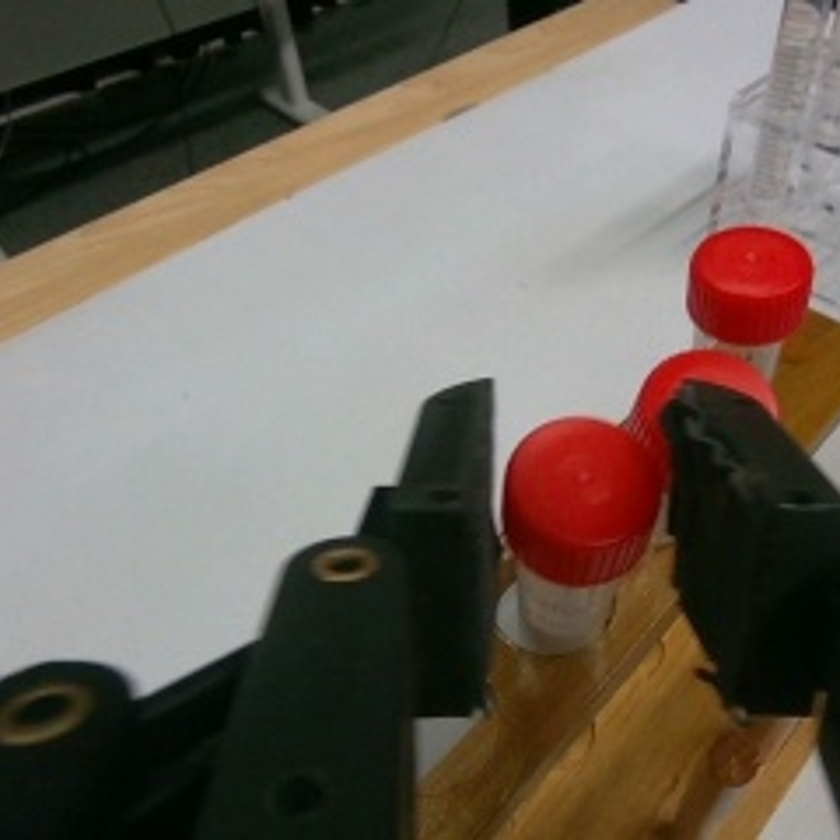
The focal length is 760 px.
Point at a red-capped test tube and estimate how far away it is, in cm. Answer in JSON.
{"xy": [747, 260], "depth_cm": 13.0}
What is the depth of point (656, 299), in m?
0.33
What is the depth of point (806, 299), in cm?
13.1
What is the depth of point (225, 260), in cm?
36.0
